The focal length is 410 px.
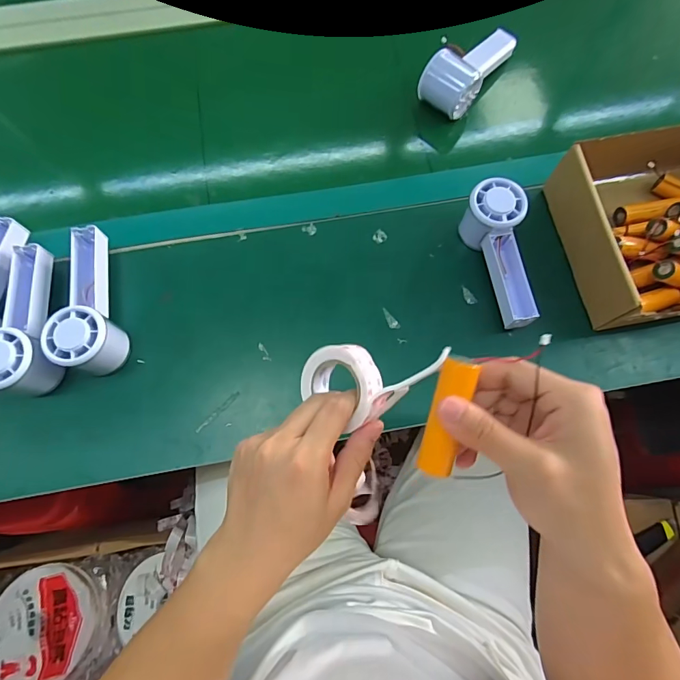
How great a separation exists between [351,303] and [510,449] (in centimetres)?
27.1

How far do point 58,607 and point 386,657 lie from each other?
0.709m

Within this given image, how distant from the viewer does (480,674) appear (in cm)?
35.7

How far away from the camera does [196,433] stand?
410 millimetres

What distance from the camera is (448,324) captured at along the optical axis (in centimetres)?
44.2

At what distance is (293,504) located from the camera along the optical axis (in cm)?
24.1

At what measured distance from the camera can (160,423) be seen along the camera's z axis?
415 mm

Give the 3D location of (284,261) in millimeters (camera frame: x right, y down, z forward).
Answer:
(-64, -89, 469)

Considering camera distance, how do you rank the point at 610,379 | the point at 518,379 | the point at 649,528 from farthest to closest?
the point at 649,528 > the point at 610,379 > the point at 518,379

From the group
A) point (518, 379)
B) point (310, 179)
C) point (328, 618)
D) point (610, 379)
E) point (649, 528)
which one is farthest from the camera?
point (649, 528)

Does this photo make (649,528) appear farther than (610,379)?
Yes

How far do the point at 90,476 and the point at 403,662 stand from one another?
0.332 metres

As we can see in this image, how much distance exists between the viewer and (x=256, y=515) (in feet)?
0.810

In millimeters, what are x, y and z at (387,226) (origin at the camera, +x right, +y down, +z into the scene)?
(55, -131, 473)

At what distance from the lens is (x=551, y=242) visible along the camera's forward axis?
18.74 inches

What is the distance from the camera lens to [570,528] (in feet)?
0.691

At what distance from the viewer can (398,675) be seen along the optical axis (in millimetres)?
306

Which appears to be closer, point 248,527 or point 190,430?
point 248,527

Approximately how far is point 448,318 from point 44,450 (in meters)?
0.438

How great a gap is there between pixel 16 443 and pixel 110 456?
0.098 metres

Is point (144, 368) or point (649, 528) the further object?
point (649, 528)

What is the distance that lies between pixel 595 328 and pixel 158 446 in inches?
18.34

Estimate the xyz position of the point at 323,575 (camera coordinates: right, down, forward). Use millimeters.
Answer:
(-19, 285, 496)
